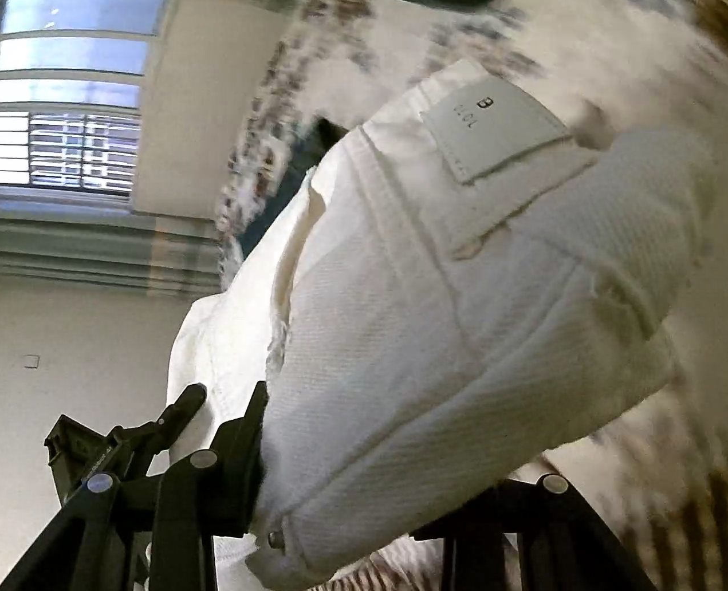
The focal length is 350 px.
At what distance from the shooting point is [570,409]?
7.1 centimetres

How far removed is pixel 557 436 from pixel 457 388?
3.0 centimetres

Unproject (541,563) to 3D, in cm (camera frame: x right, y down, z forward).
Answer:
(4.0, 5.7, 5.3)

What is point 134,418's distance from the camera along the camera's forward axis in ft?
5.789

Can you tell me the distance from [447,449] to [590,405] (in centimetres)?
3.9

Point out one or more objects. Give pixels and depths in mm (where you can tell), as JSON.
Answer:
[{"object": "metal rivet", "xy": [275, 538], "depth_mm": 68}, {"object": "window", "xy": [42, 84]}, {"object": "pants", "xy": [415, 314]}, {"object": "plain wall", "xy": [14, 400]}]

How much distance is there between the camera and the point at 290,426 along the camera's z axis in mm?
87

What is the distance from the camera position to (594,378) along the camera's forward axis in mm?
72

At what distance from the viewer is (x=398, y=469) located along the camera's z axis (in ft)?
0.226

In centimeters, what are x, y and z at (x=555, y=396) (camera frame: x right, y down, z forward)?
(4.4, 2.3, 7.1)

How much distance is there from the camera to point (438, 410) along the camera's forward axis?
0.238 ft

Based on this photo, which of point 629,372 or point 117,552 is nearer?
point 117,552

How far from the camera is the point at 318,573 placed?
6.4cm

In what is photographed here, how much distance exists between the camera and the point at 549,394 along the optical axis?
0.071m

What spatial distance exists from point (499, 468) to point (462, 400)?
1.9 cm

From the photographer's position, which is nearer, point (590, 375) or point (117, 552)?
point (117, 552)

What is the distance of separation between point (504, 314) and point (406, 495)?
0.048m
